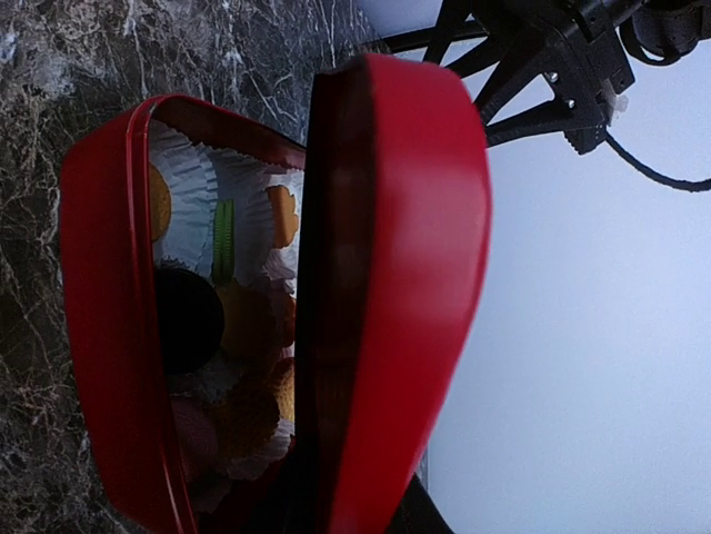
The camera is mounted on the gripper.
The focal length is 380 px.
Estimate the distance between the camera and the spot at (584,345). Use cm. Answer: ~61.1 cm
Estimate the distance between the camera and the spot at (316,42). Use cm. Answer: ~35.5 cm
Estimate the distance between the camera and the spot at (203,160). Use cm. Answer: ~17.8 cm
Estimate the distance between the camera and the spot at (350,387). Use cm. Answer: ~4.8 cm
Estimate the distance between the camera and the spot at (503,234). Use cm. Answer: ~65.9 cm
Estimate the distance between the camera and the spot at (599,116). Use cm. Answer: ~15.5 cm
